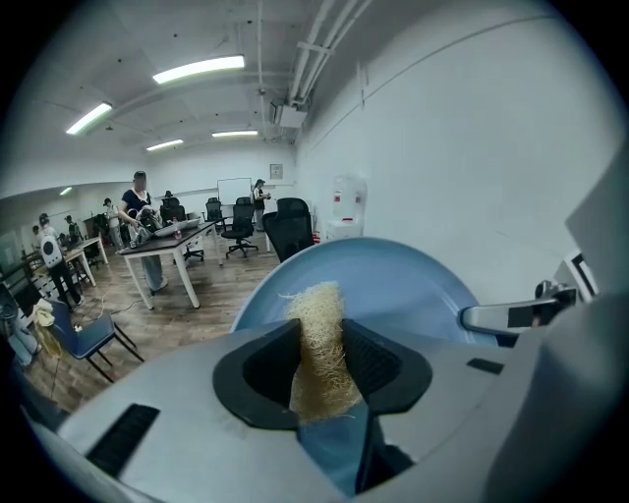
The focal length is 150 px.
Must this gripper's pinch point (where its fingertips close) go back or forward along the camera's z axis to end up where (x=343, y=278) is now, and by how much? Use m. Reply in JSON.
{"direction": "forward", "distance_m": 0.043}

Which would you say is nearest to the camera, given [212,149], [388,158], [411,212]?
[411,212]

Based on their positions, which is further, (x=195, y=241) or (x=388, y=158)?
(x=195, y=241)

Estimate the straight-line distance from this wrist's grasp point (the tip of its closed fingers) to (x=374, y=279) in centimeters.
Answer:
7.6

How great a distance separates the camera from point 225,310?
1.340 m

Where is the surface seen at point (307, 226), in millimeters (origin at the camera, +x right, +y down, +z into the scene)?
(-102, -207, 1351)

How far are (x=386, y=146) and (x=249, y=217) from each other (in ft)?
8.358

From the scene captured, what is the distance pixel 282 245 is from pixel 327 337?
1.088m

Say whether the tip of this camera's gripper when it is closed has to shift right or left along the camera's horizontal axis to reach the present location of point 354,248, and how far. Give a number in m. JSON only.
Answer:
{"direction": "right", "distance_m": 0.032}

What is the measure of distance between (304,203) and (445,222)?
1040 millimetres

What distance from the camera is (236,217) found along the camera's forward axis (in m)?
2.699

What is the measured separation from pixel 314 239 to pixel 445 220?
1554 mm

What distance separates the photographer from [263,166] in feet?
13.800

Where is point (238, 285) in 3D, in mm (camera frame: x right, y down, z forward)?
(-1037, 475, 1767)

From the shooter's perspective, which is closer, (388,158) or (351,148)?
(388,158)

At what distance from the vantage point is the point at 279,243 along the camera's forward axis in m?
1.121

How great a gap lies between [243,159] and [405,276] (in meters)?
5.285

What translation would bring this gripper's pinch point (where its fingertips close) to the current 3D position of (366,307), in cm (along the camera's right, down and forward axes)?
(4.2, 0.8, 3.5)

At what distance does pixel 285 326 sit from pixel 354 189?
56.20 inches

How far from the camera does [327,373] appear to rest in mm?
89

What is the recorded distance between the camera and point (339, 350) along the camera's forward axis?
3.69 inches

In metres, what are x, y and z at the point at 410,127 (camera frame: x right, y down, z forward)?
(0.615, -0.816, 0.730)

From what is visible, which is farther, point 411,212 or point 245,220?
point 245,220

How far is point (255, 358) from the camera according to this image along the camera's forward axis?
0.190 feet

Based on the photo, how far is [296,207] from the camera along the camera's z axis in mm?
1218

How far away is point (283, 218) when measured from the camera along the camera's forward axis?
114.5 cm

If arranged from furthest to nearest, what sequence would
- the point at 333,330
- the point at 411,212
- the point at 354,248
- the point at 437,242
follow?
the point at 411,212
the point at 437,242
the point at 354,248
the point at 333,330
